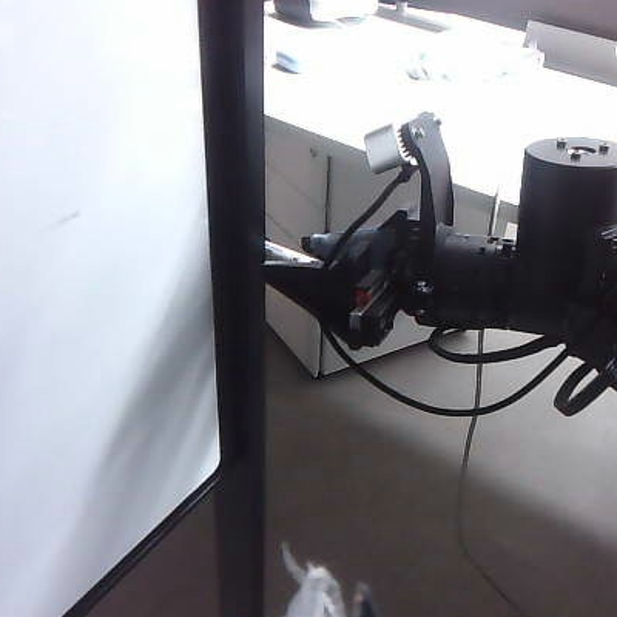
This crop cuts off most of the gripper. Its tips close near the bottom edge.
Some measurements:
How far must the jaws travel forward to reach the level of the whiteboard at [62, 423]? -> 24.2 cm.
Would a move to the left bring the gripper in line with the whiteboard at [62, 423]? (yes/no) -> Yes.
